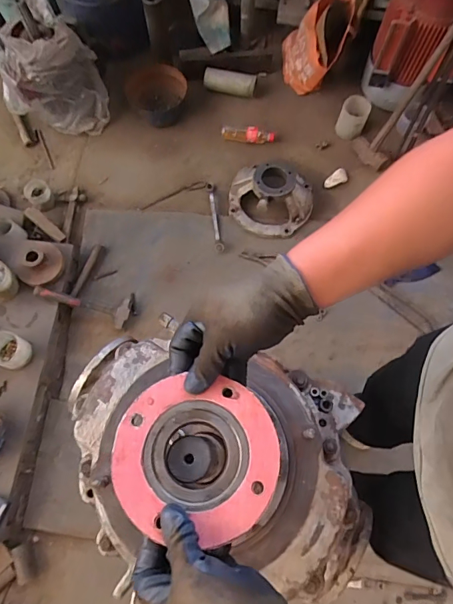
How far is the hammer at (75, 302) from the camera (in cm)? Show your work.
Opposite edges: (34, 294), (135, 302)
Real size across the view ≈ 35.6 cm
Size in pixels = √((135 - 34)² + (302 - 294)²) = 101 px
Focal length ≈ 420 px
Distance from the camera = focal length · real size / size in pixels = 420 · 35.6 / 101 = 148.0 cm
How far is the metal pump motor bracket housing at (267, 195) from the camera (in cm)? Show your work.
Opposite edges: (228, 198), (313, 198)
Real size across the view ≈ 33.0 cm
Size in pixels = 313 - 228 = 85 px
Distance from the camera = focal length · real size / size in pixels = 420 · 33.0 / 85 = 163.1 cm
